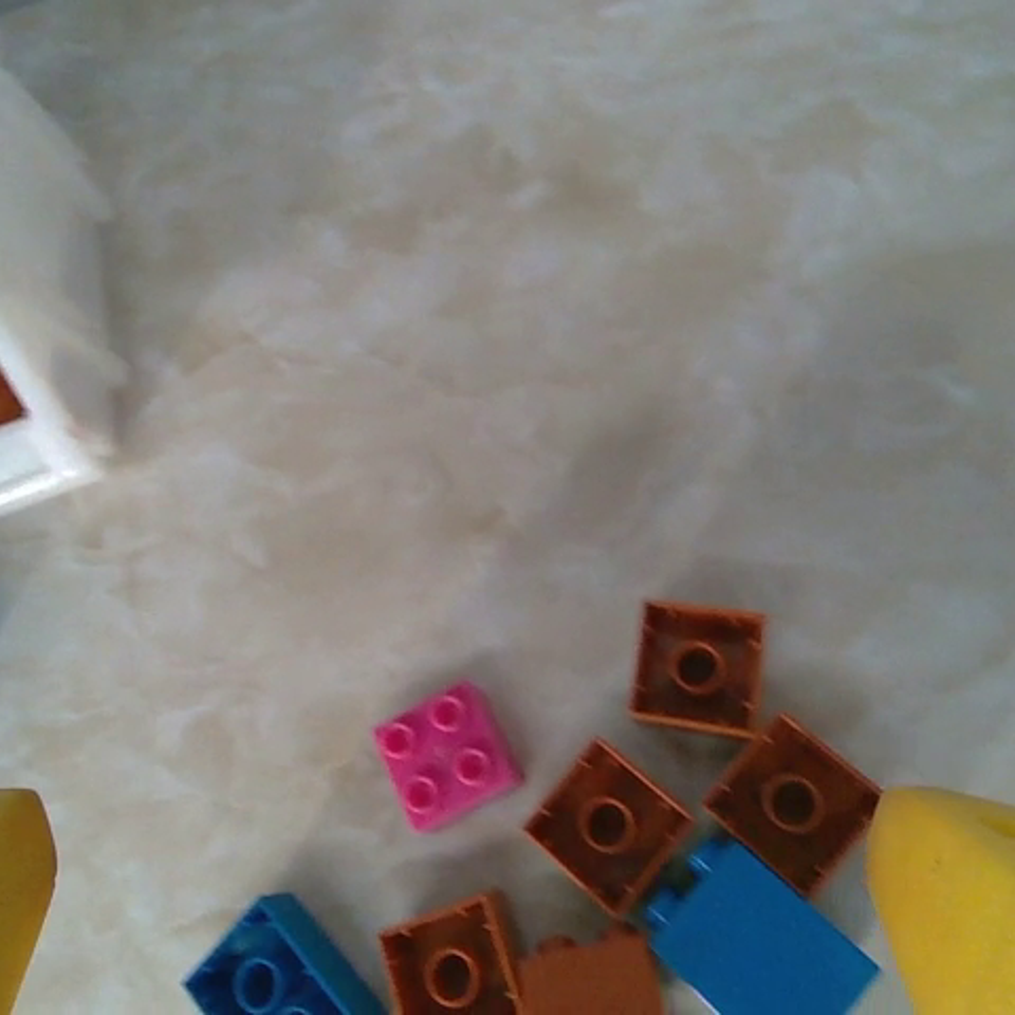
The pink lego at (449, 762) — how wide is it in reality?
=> My estimate is 3.3 centimeters.
